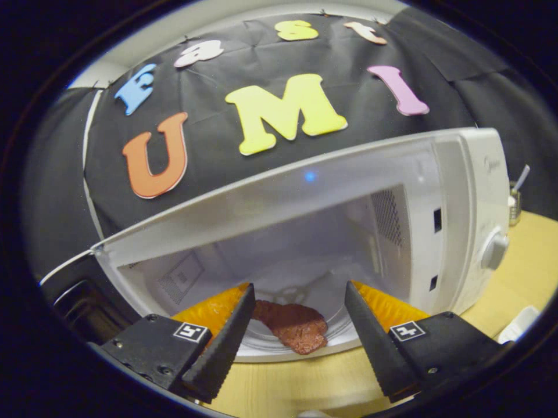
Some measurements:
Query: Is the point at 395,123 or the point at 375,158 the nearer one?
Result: The point at 375,158
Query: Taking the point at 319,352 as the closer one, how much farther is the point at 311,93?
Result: 37 cm
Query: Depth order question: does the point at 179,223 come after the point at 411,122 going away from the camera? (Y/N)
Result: N
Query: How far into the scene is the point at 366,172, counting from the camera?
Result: 9 cm
